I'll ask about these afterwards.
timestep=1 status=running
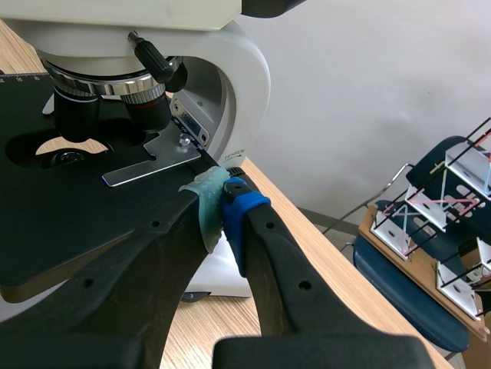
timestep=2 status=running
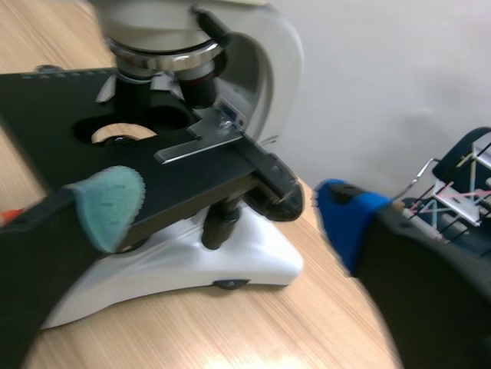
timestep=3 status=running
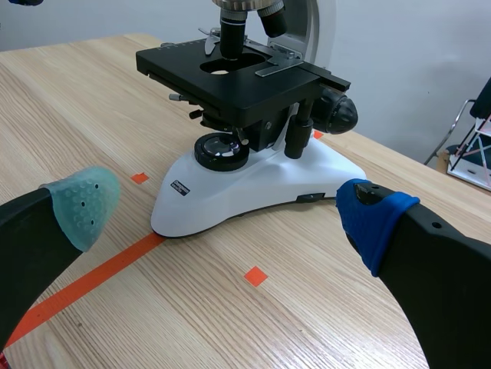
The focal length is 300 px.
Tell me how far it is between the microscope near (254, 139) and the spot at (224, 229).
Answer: About 11.7cm.
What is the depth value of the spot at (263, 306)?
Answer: About 30.6cm.
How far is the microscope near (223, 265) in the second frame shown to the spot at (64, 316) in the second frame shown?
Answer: About 14.4cm.
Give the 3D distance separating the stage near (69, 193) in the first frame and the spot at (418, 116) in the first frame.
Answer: About 138.9cm.
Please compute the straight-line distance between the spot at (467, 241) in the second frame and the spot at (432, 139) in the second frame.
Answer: About 44.0cm.
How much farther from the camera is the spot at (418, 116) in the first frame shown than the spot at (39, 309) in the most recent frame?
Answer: 97.9cm.
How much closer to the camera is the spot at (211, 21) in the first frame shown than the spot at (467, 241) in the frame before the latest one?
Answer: 99.4cm.
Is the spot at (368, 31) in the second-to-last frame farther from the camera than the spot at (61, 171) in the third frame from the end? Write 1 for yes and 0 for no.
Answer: 1
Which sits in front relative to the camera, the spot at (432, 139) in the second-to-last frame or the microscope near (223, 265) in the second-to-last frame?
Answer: The microscope near (223, 265) in the second-to-last frame.
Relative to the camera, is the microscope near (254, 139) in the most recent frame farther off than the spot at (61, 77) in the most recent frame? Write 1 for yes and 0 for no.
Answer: 0
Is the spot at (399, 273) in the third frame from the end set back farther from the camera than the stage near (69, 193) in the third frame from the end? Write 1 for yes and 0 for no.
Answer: 1
